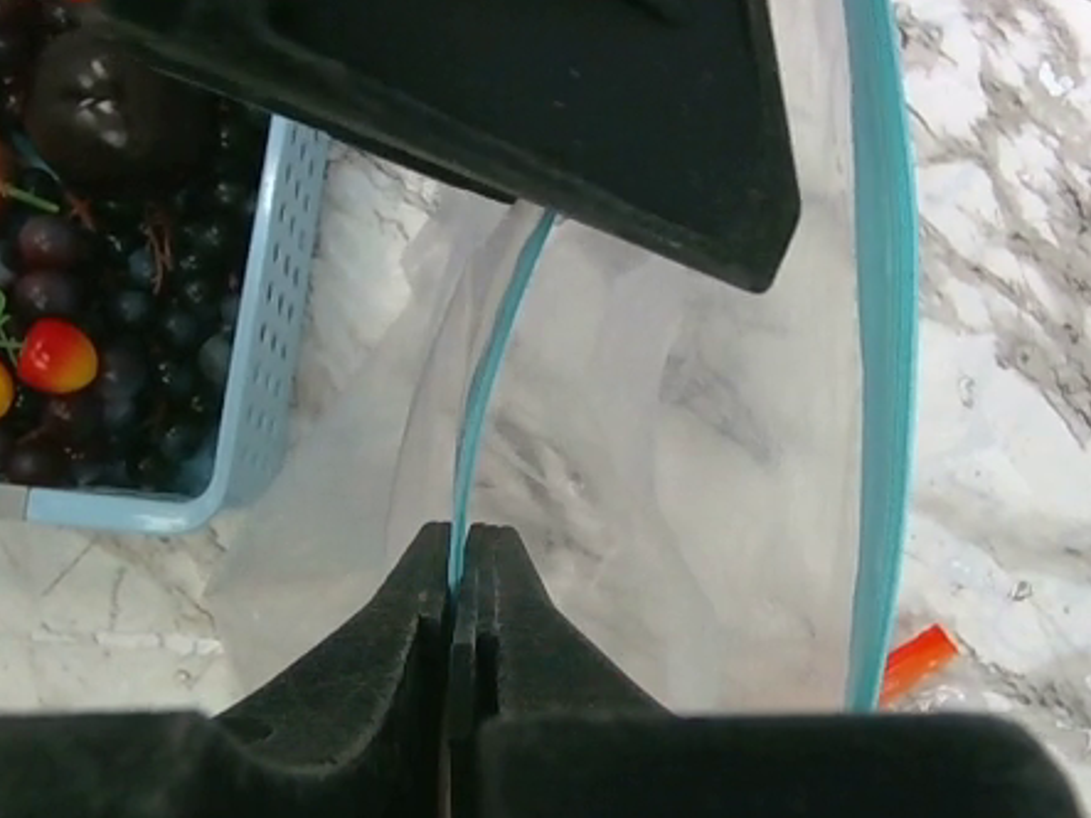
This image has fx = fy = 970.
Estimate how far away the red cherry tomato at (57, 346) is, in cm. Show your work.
Real span ≈ 2.5 cm
Edges: (57, 319), (57, 392)
Span in pixels = 392 − 319 = 73 px
Distance from the camera = focal length × real span ÷ span in pixels = 970 × 2.5 ÷ 73 = 33.2 cm
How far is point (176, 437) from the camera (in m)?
0.363
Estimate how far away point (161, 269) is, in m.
0.367
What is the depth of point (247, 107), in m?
0.368
